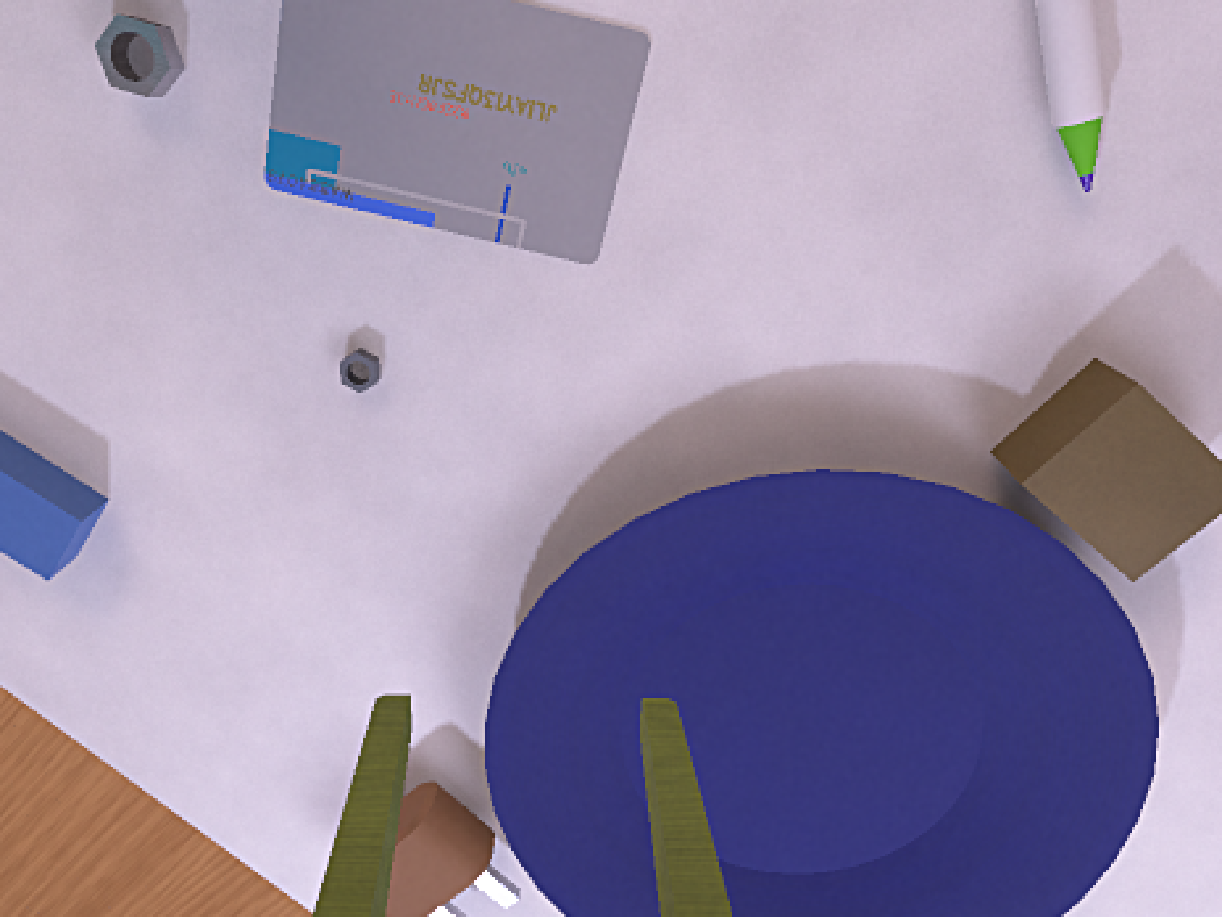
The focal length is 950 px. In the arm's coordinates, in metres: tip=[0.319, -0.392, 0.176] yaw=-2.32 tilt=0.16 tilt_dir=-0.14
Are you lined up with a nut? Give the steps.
Nut: at (351, 378)
Where the gripper would land: (571, 435)
Gap right in the picture ≈ -0.059 m
Gap up in the picture ≈ 0.015 m
Picture right, in the arm's axes = (cos(yaw), sin(yaw)) = (cos(-2.32), sin(-2.32)) = (-0.681, -0.732)
Picture up, in the arm's axes = (-sin(yaw), cos(yaw)) = (0.732, -0.681)
Move = gap right · picture right + gap up · picture up = -0.059 · (-0.681, -0.732) + 0.015 · (0.732, -0.681) = (0.051, 0.033) m
New position = tip + move = (0.319, -0.392) + (0.051, 0.033) = (0.370, -0.359) m
Distance to move = √(0.051² + 0.033²) = 0.061 m
Lined up (within 0.02 m)? 0.061 ≥ 0.02, so no
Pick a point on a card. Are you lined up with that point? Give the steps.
Card: at (456, 117)
Where the gripper would land: (571, 435)
Gap right in the picture ≈ -0.030 m
Gap up in the picture ≈ 0.080 m
Picture right, in the arm's axes = (cos(yaw), sin(yaw)) = (cos(-2.32), sin(-2.32)) = (-0.681, -0.732)
Picture up, in the arm's axes = (-sin(yaw), cos(yaw)) = (0.732, -0.681)
Move = gap right · picture right + gap up · picture up = -0.030 · (-0.681, -0.732) + 0.080 · (0.732, -0.681) = (0.079, -0.033) m
New position = tip + move = (0.319, -0.392) + (0.079, -0.033) = (0.398, -0.425) m
Distance to move = √(0.079² + (-0.033)²) = 0.086 m
Lined up (within 0.02 m)? 0.086 ≥ 0.02, so no
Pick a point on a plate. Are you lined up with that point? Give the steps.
Plate: at (830, 715)
Where the gripper would land: (571, 435)
Gap right in the picture ≈ 0.078 m
Gap up in the picture ≈ -0.081 m
Picture right, in the arm's axes = (cos(yaw), sin(yaw)) = (cos(-2.32), sin(-2.32)) = (-0.681, -0.732)
Picture up, in the arm's axes = (-sin(yaw), cos(yaw)) = (0.732, -0.681)
Move = gap right · picture right + gap up · picture up = 0.078 · (-0.681, -0.732) + (-0.081) · (0.732, -0.681) = (-0.112, -0.002) m
New position = tip + move = (0.319, -0.392) + (-0.112, -0.002) = (0.207, -0.394) m
Distance to move = √((-0.112)² + (-0.002)²) = 0.112 m
Lined up (within 0.02 m)? 0.112 ≥ 0.02, so no
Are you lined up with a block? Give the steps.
Block: at (1120, 470)
Where the gripper would land: (571, 435)
Gap right in the picture ≈ 0.130 m
Gap up in the picture ≈ 0.006 m, ignoring height (the point only appears below the landing spot because of the viewpoint)
Picture right, in the arm's axes = (cos(yaw), sin(yaw)) = (cos(-2.32), sin(-2.32)) = (-0.681, -0.732)
Picture up, in the arm's axes = (-sin(yaw), cos(yaw)) = (0.732, -0.681)
Move = gap right · picture right + gap up · picture up = 0.130 · (-0.681, -0.732) + 0.006 · (0.732, -0.681) = (-0.084, -0.099) m
New position = tip + move = (0.319, -0.392) + (-0.084, -0.099) = (0.235, -0.491) m
Distance to move = √((-0.084)² + (-0.099)²) = 0.130 m
Lined up (within 0.02 m)? 0.130 ≥ 0.02, so no
